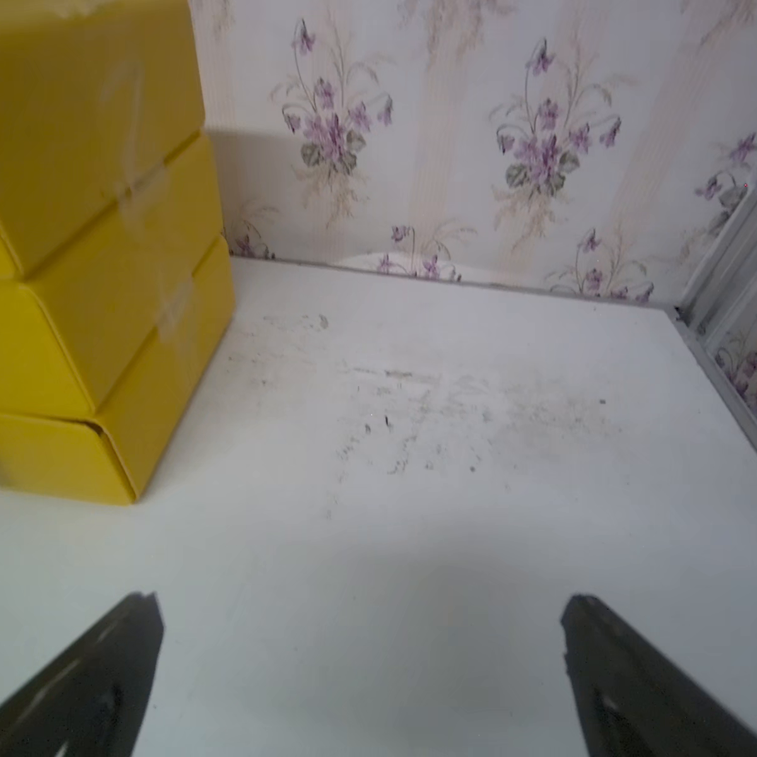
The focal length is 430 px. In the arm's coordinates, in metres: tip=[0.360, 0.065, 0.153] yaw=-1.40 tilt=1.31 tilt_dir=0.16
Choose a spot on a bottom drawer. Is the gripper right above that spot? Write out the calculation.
Bottom drawer: at (92, 458)
Where the gripper would land: (337, 755)
Gap right in the image: about -0.142 m
Gap up in the image: about 0.111 m
Image right, in the arm's axes = (cos(yaw), sin(yaw)) = (cos(-1.40), sin(-1.40)) = (0.170, -0.985)
Image up, in the arm's axes = (-sin(yaw), cos(yaw)) = (0.985, 0.170)
Move = gap right * image right + gap up * image up = -0.142 * (0.170, -0.985) + 0.111 * (0.985, 0.170) = (0.085, 0.159) m
Goal = tip + move = (0.360, 0.065) + (0.085, 0.159) = (0.445, 0.224) m
Distance to move = sqrt(0.085^2 + 0.159^2) = 0.180 m
Lined up (within 0.02 m)? 0.180 >= 0.02, so no
